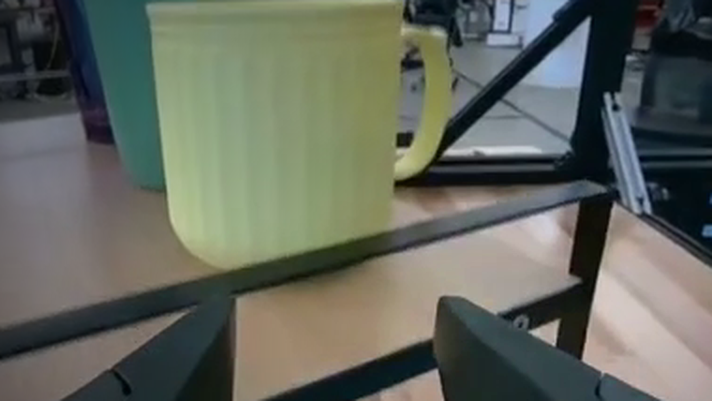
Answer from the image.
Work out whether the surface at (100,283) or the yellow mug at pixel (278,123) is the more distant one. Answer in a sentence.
That's the surface at (100,283).
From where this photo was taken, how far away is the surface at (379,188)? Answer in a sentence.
It's roughly 7.7 in from the lens.
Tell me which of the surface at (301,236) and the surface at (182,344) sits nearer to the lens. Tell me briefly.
the surface at (182,344)
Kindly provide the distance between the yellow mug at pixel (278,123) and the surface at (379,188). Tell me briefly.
Best guess: 1.6 in.
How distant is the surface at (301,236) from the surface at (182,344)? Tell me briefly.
Around 4.2 in, point to point.
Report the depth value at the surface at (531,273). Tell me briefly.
About 8.1 in.
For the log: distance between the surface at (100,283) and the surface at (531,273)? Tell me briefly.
5.8 in or so.
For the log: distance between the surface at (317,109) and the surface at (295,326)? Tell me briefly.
Best guess: 2.4 in.
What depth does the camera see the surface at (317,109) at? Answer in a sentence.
The depth is 6.7 in.
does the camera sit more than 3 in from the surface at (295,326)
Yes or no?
Yes
